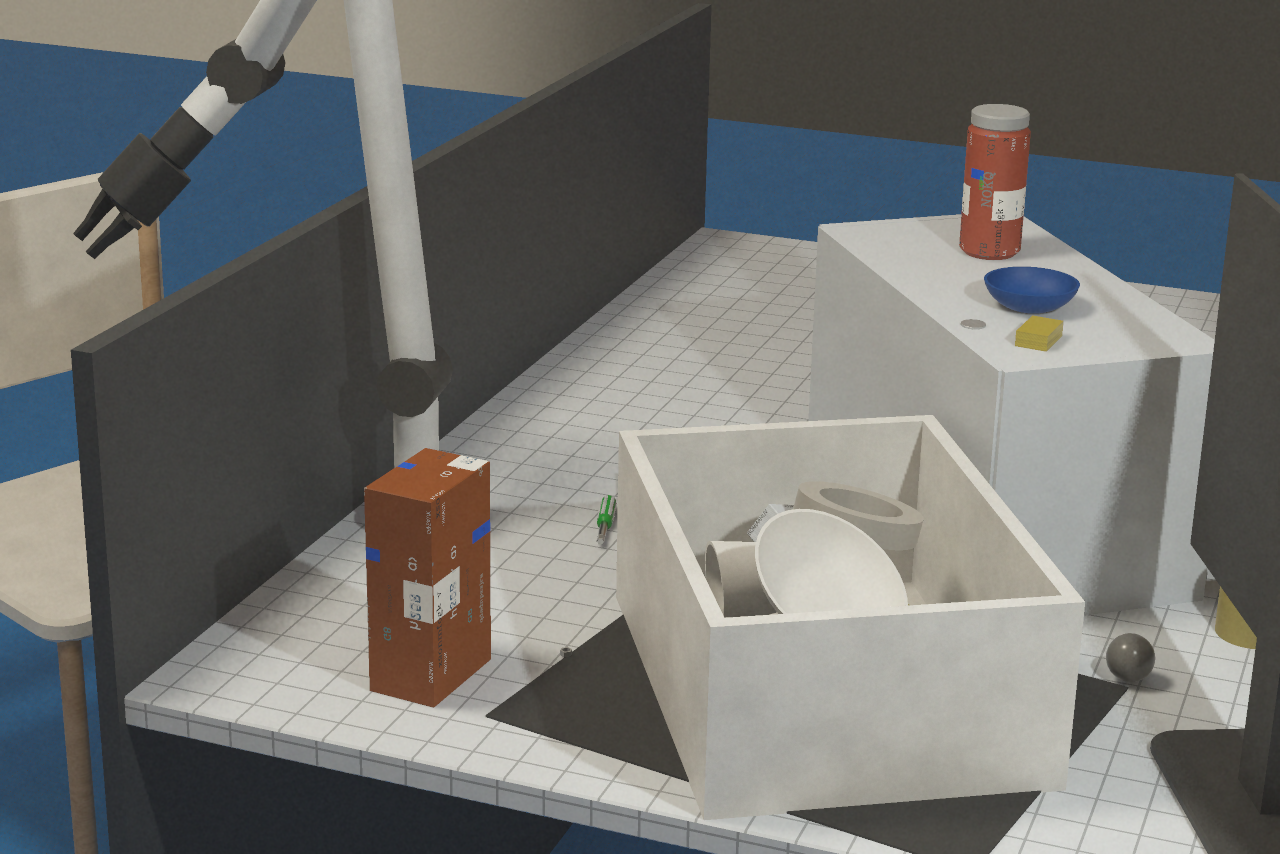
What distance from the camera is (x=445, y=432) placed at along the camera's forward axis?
253.7 centimetres

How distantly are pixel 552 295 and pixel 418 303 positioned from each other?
595mm

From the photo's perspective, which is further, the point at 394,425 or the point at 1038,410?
the point at 394,425

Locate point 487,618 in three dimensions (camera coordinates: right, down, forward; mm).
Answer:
(-135, 169, 2029)

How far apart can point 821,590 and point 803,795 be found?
6.62 inches

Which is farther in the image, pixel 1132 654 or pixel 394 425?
pixel 394 425

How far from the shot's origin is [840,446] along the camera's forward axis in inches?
84.29

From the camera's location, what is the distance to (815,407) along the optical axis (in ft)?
8.18

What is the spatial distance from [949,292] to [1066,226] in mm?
3674

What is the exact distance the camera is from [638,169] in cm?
299.9

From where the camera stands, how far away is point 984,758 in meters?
1.83

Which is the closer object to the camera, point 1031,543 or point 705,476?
point 1031,543

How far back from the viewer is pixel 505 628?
210.9 cm

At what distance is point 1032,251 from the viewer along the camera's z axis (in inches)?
93.25

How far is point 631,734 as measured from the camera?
1.93 meters

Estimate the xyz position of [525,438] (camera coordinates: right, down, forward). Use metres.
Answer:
(-0.126, 0.013, 2.536)

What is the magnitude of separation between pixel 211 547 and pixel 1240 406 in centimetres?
91.4
